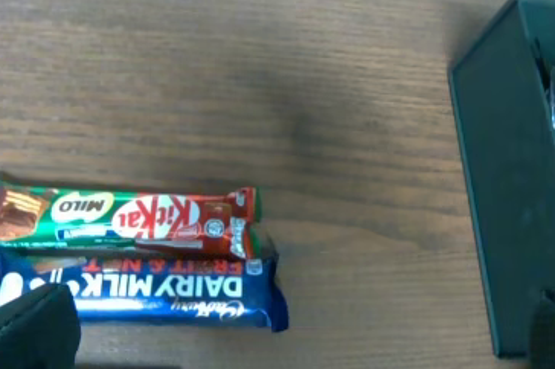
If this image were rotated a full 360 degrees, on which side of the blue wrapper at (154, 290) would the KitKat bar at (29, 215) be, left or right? Left.
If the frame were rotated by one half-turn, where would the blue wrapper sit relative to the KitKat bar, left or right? Left.
